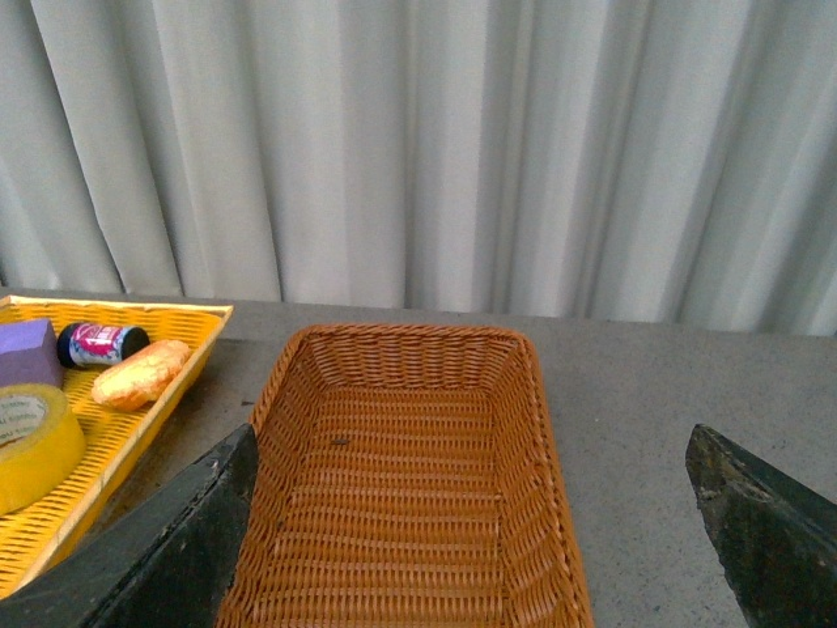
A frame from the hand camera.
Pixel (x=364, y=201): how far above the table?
About 15.4 cm
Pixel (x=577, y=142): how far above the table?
About 22.9 cm
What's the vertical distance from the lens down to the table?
About 34.1 cm
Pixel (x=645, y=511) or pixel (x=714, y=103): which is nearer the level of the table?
Pixel (x=645, y=511)
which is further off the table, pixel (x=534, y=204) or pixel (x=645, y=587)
Pixel (x=534, y=204)
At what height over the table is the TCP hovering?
About 27.2 cm
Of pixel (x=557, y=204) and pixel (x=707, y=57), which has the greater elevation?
Pixel (x=707, y=57)
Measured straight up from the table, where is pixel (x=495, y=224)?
About 11.9 cm
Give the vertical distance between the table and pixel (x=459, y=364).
About 3.8 cm
